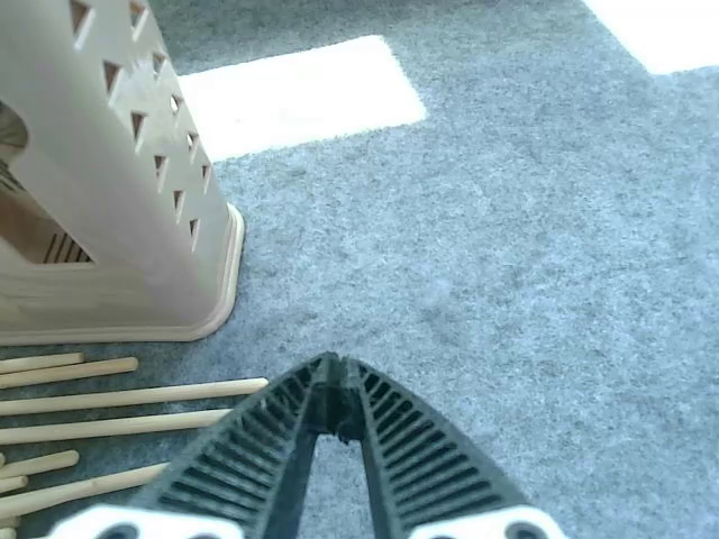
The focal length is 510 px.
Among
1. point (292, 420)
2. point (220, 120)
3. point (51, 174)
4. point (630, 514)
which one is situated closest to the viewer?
point (292, 420)

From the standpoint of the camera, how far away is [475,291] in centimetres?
22.0

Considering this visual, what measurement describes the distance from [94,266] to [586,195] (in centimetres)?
21.4

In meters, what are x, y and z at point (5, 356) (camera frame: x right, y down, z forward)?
(-0.152, 0.036, 0.209)

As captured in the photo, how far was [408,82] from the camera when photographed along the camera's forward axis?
0.969 feet

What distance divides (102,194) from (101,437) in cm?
10.2

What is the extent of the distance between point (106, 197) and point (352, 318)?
107 millimetres

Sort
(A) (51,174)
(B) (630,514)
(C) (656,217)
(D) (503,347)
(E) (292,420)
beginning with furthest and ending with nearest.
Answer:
1. (C) (656,217)
2. (D) (503,347)
3. (B) (630,514)
4. (A) (51,174)
5. (E) (292,420)

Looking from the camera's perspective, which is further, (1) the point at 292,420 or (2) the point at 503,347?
(2) the point at 503,347

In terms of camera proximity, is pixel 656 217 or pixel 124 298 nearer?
pixel 124 298

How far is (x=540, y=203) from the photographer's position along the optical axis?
245 mm

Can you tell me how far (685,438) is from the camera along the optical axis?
0.607ft

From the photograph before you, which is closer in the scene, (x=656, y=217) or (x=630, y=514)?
(x=630, y=514)

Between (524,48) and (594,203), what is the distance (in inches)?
4.84

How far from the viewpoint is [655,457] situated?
0.182 metres

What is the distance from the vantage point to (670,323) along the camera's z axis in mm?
209

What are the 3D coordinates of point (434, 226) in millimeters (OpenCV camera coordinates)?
(29, -21, 239)

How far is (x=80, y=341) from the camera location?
20.9 centimetres

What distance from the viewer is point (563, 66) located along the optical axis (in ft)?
0.984

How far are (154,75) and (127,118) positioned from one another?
0.024 m

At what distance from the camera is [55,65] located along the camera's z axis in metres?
0.107

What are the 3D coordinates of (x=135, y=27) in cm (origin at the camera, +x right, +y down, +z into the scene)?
(-6.5, -6.7, 14.0)

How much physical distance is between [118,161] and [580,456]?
17.7 cm
